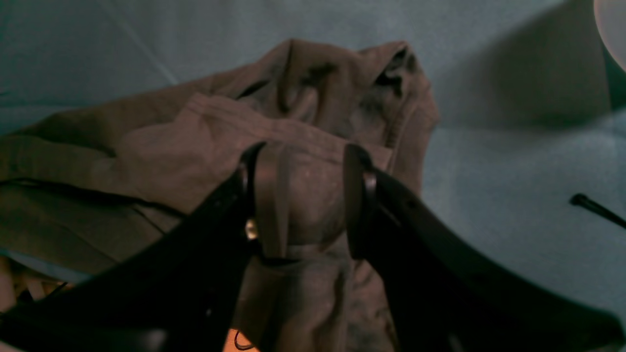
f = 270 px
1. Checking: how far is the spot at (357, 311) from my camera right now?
Approx. 15.8 cm
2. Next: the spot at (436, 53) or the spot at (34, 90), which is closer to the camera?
The spot at (436, 53)
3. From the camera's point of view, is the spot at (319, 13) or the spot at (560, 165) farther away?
The spot at (319, 13)
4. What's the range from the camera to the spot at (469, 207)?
Approx. 17.6 cm
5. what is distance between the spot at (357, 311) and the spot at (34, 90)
Approx. 37.5 cm
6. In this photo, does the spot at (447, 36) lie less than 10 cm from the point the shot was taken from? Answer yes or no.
No
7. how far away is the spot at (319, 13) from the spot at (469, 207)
Approx. 17.4 cm
